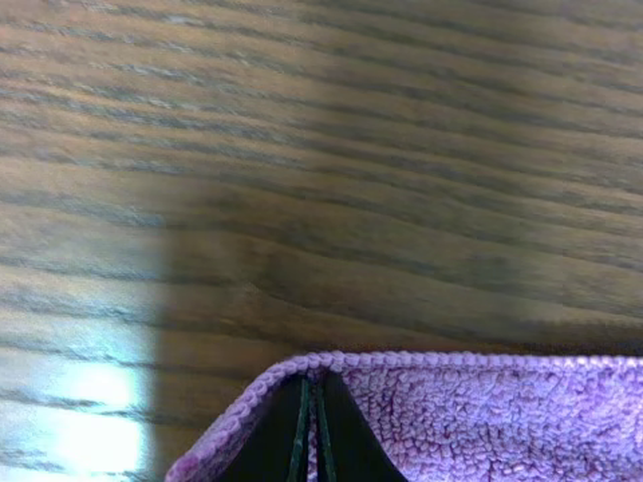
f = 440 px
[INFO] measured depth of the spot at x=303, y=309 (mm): 97
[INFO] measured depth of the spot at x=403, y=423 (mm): 102
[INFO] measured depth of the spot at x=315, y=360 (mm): 97
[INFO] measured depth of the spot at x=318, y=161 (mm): 95
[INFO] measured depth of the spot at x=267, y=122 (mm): 94
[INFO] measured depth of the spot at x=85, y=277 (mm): 91
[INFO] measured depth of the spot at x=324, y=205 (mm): 96
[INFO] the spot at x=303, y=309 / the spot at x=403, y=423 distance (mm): 36
